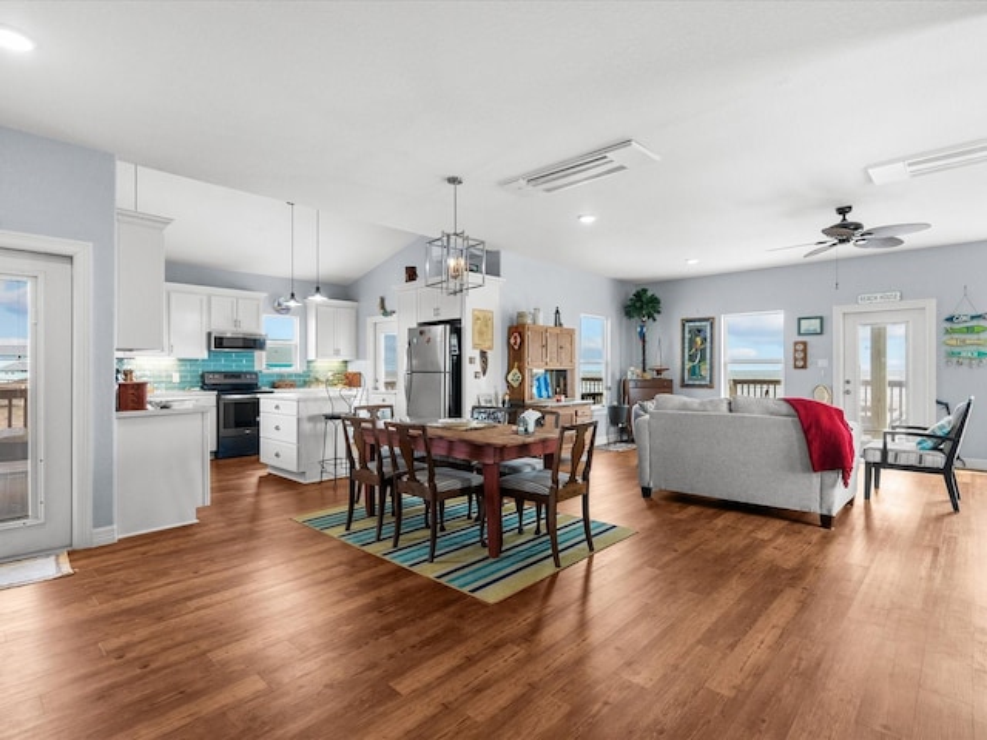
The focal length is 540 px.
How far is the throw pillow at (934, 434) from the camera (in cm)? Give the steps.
Opposite edges: (918, 449), (952, 415)
Physical span ~ 40.6 cm
Span in the image = sqrt((952 - 918)**2 + (449 - 415)**2) = 48 px
Depth = focal length * physical span / span in the image = 540 * 40.6 / 48 = 456.8 cm
